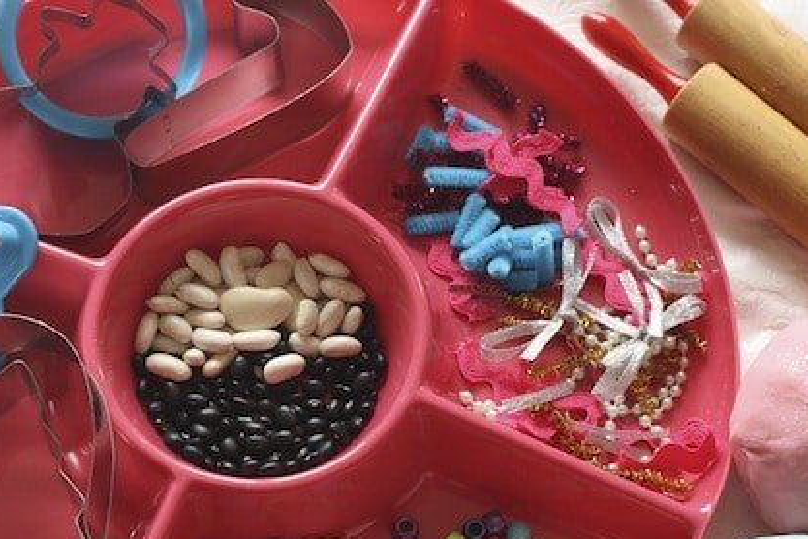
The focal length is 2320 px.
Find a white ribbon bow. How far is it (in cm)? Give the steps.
Position in the image: (642, 334)
Edge pixels: (597, 398), (684, 295)
Apparent span = √((684 - 597)² + (398 - 295)²) = 135 px
Real span ≈ 4.8 cm
Distance from the camera = focal length × real span / apparent span = 2320 × 4.8 / 135 = 82.5 cm
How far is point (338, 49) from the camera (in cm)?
84.8
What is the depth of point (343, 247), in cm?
82.1
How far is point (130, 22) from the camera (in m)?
0.851
